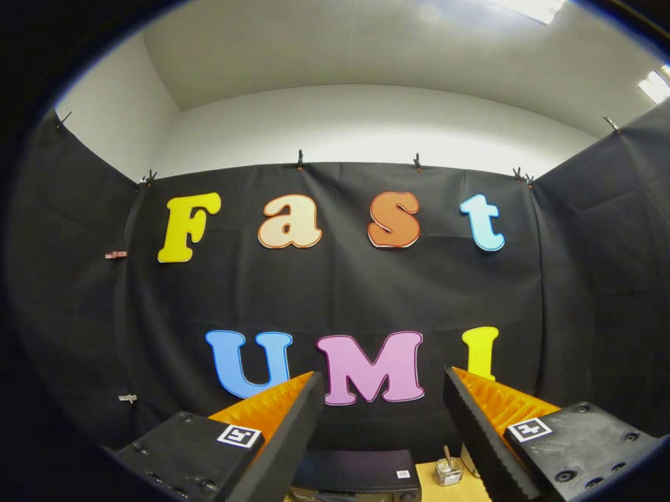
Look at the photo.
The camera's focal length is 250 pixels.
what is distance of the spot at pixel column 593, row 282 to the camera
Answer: 59.6 cm.
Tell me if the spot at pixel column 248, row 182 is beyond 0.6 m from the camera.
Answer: Yes.
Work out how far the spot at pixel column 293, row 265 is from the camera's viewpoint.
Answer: 86.3 cm.
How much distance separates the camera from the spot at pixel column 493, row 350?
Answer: 73.9 cm.
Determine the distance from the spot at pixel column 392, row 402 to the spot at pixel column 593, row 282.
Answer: 95.9 cm.
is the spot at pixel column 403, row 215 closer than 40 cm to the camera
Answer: No.
